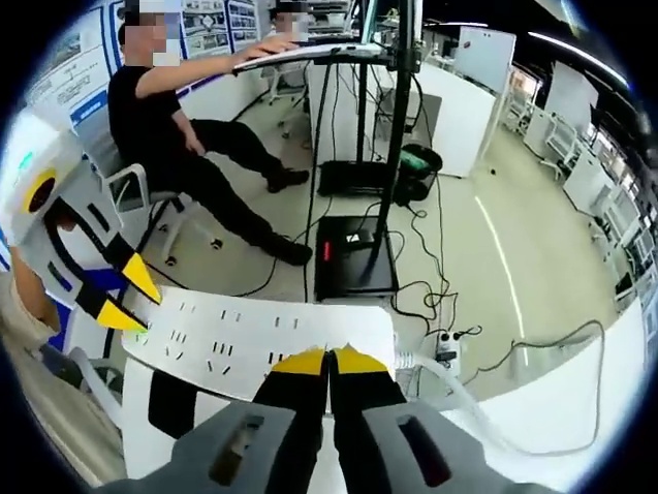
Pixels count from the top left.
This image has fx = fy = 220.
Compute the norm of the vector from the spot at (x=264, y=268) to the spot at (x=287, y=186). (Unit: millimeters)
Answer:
roughly 610 millimeters
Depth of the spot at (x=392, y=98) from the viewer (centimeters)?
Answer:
The depth is 104.3 centimeters.
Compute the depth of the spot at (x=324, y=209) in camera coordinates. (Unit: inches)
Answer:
Estimated at 49.6 inches.
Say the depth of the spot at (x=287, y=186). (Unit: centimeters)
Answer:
139.1 centimeters from the camera.
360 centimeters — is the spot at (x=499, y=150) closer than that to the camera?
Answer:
Yes
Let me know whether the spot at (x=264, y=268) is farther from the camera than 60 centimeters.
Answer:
Yes
